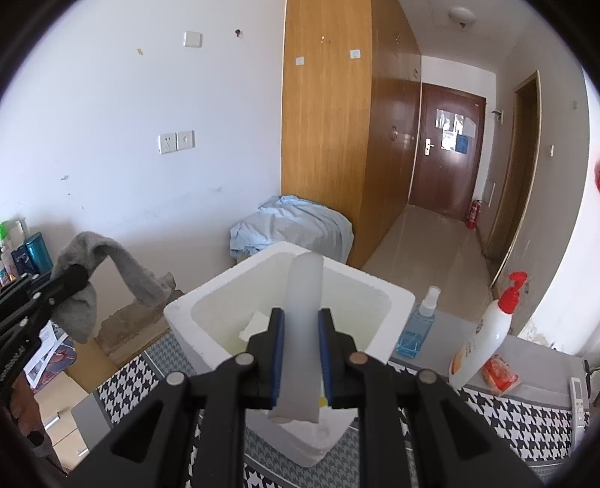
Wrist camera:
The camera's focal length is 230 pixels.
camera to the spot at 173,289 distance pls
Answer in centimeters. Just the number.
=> 106.2
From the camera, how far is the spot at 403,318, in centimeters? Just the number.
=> 18.2
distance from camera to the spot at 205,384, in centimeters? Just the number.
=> 6.8
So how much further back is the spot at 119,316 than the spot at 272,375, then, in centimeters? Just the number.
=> 74.3
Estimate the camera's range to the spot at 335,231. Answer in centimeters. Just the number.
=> 126.2
